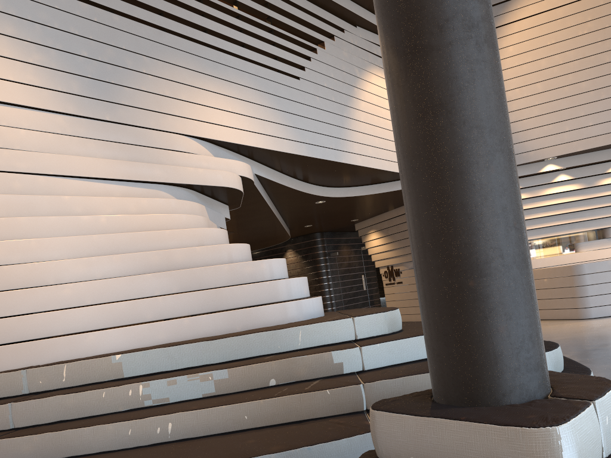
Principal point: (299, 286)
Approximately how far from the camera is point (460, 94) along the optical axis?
1.60 meters

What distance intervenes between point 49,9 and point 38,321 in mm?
2650

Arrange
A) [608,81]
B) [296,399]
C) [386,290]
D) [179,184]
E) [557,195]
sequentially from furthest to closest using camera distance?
1. [386,290]
2. [557,195]
3. [608,81]
4. [179,184]
5. [296,399]

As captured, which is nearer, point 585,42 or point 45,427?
point 45,427

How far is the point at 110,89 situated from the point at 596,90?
7.43m

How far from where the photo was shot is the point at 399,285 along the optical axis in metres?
13.1

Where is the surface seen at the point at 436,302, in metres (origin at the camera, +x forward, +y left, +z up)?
(1.68, -0.44, -0.05)

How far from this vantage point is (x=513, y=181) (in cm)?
165

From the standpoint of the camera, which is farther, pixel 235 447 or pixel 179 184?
pixel 179 184

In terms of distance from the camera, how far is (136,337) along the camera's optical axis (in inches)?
144

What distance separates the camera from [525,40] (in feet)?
28.5

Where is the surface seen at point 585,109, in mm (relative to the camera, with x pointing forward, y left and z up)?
(8370, -4545, 2809)

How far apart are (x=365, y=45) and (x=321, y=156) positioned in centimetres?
264

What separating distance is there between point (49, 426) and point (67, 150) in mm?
2303

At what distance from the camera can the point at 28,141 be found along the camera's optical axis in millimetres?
4081

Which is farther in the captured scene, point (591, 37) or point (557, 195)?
point (557, 195)

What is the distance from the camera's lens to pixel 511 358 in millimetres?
1593

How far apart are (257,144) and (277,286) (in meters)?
2.65

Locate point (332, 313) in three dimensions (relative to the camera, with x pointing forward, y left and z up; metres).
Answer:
(4.42, -0.28, -0.24)

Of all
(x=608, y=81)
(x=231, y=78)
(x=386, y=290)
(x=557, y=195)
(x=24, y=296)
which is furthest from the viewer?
(x=386, y=290)

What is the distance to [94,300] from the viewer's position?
375 cm

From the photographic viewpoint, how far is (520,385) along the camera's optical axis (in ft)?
5.23

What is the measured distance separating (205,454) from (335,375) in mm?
1033
